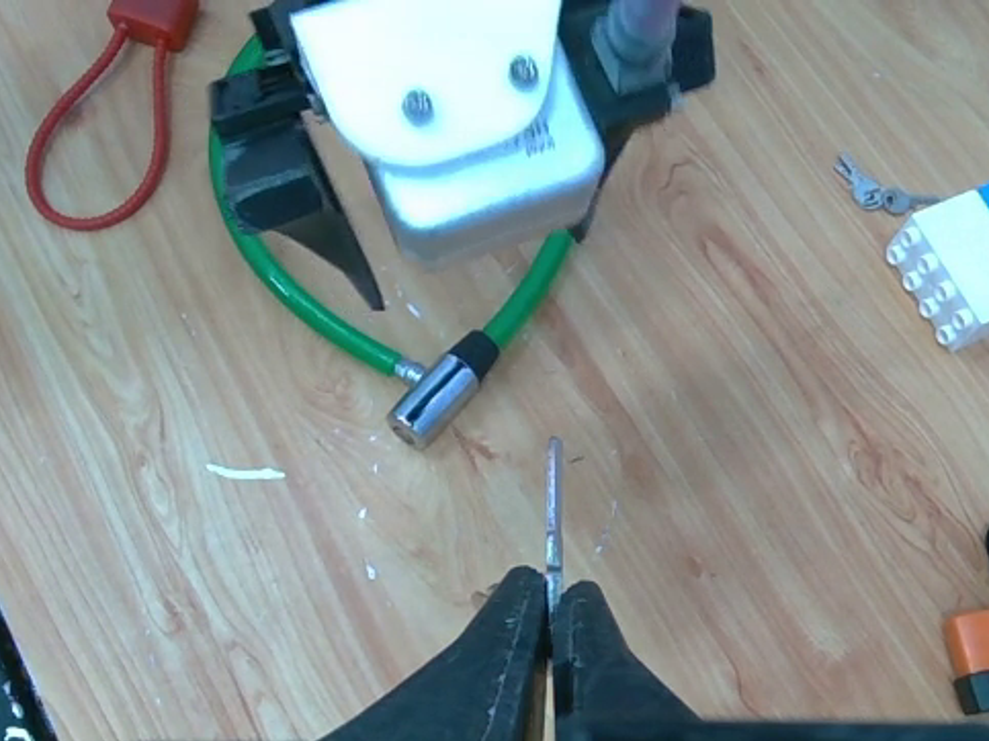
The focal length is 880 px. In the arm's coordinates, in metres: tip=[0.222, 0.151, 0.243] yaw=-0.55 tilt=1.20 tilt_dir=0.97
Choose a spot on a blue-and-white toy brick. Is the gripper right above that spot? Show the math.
Blue-and-white toy brick: at (975, 256)
Where the gripper would land: (506, 700)
Gap right in the image ≈ 0.214 m
Gap up in the image ≈ 0.204 m
Image right, in the arm's axes = (cos(yaw), sin(yaw)) = (cos(-0.55), sin(-0.55)) = (0.853, -0.523)
Image up, in the arm's axes = (-sin(yaw), cos(yaw)) = (0.523, 0.853)
Move = gap right × image right + gap up × image up = 0.214 × (0.853, -0.523) + 0.204 × (0.523, 0.853) = (0.289, 0.062) m
Target = tip + move = (0.222, 0.151) + (0.289, 0.062) = (0.511, 0.213) m
Length of the move = √(0.289² + 0.062²) = 0.296 m
Lined up (within 0.02 m)? 0.296 ≥ 0.02, so no
